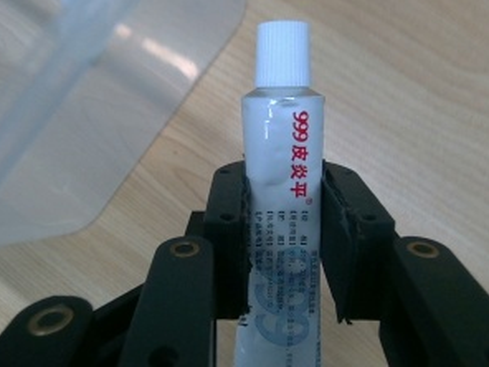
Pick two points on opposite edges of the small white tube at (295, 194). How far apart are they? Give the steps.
Real size ≈ 1.8 cm
Endpoints: (252, 194), (320, 194)
Size in the image = 320 − 252 = 68 px
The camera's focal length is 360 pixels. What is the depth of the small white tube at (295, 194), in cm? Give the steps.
Distance = focal length × real size ÷ size in the image = 360 × 1.8 ÷ 68 = 9.5 cm
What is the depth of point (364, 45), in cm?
18.7
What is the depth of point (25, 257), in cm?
18.4
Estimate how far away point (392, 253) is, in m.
0.073
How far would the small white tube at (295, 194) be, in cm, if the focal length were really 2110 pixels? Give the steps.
Distance = focal length × real size ÷ size in the image = 2110 × 1.8 ÷ 68 = 55.9 cm
